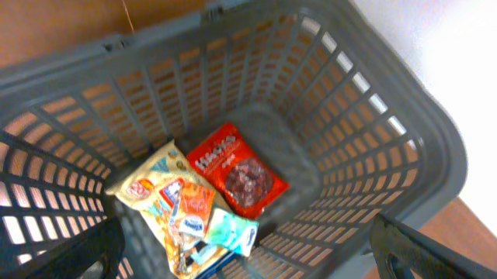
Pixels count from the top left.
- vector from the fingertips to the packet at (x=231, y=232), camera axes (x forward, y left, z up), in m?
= (0.279, 0.025, -0.103)
